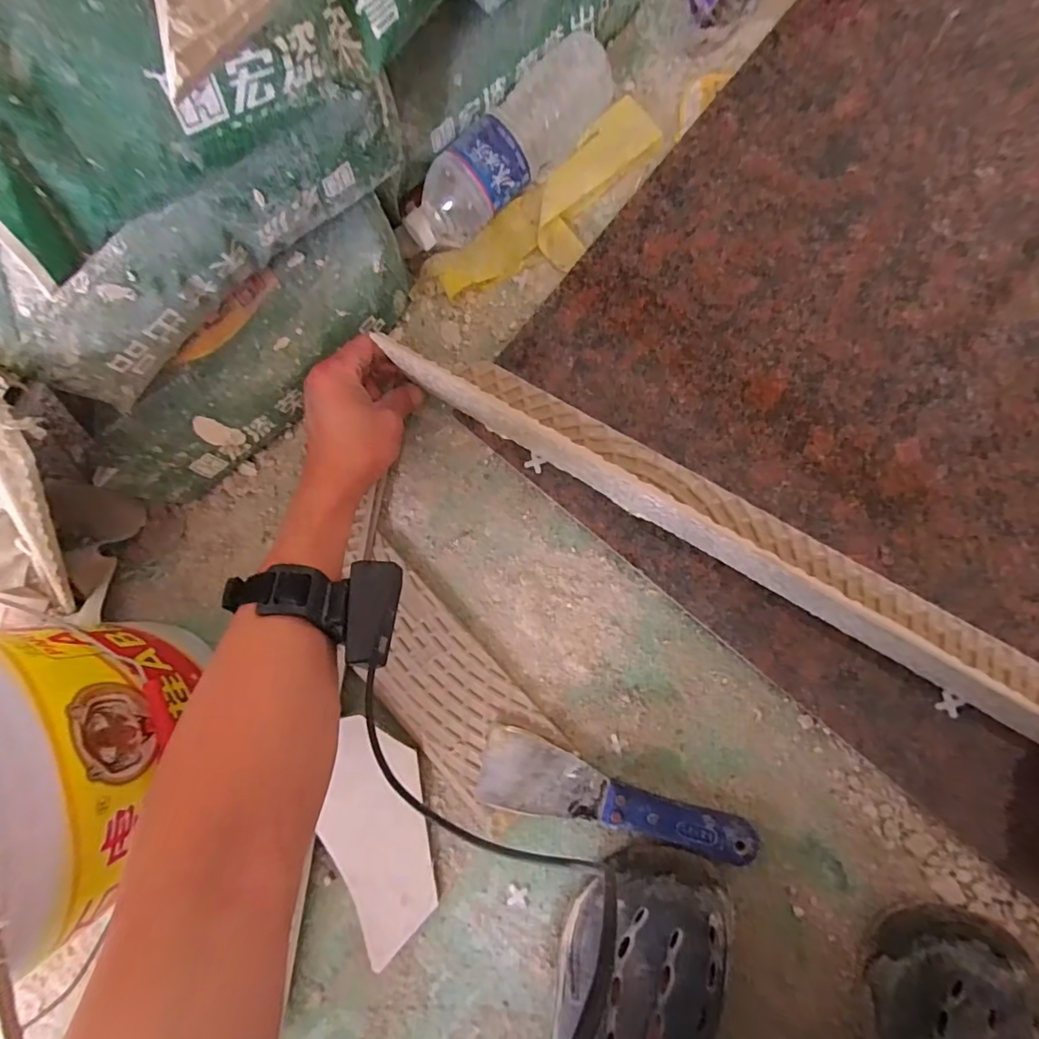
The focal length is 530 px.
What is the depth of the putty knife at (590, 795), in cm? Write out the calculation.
Edge pixels: (479, 764), (758, 834)
True size across the view ≈ 23.2 cm
Apparent size = √((758 - 479)² + (834 - 764)²) = 288 px
Distance = focal length · true size / apparent size = 530 · 23.2 / 288 = 42.7 cm
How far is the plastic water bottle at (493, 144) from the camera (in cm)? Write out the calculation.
Edge pixels: (402, 248), (607, 56)
True size across the view ≈ 24.9 cm
Apparent size = √((607 - 402)² + (248 - 56)²) = 281 px
Distance = focal length · true size / apparent size = 530 · 24.9 / 281 = 47.0 cm
